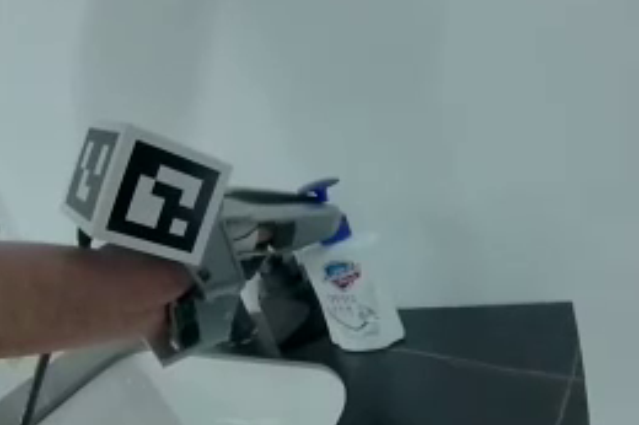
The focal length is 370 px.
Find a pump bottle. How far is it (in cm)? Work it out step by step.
Position in the image: (350, 296)
Opposite edges: (321, 300), (378, 277)
Size in pixels = √((378 - 321)² + (300 - 277)²) = 61 px
True size ≈ 5.9 cm
Depth = focal length × true size / size in pixels = 370 × 5.9 / 61 = 35.8 cm
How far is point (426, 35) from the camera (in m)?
0.290
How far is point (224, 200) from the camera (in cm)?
26.4
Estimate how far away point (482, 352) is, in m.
0.297
